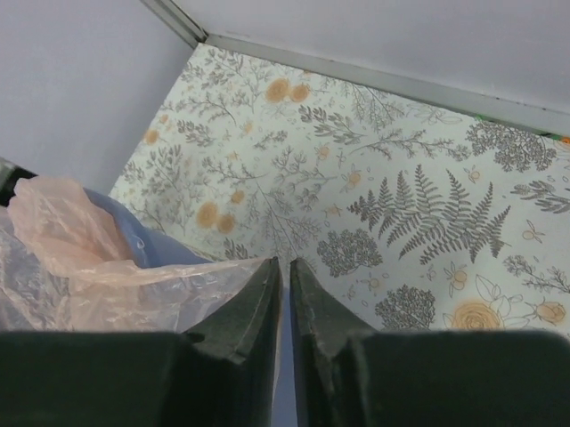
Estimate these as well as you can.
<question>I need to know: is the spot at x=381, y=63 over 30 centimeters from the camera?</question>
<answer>yes</answer>
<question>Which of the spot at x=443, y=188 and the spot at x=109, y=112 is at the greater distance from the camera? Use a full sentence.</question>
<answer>In this photo, of the spot at x=443, y=188 and the spot at x=109, y=112, the more distant one is the spot at x=109, y=112.</answer>
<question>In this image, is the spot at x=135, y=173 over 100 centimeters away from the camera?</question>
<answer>no</answer>
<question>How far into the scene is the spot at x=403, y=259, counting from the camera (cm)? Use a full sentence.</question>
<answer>The distance between the lens and the spot at x=403, y=259 is 38.1 centimeters.</answer>
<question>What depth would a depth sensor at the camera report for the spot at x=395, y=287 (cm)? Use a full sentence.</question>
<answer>The photo places the spot at x=395, y=287 at a depth of 37.6 centimeters.</answer>
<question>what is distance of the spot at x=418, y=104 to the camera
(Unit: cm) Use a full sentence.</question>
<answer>The camera depth at the spot at x=418, y=104 is 42.5 centimeters.</answer>
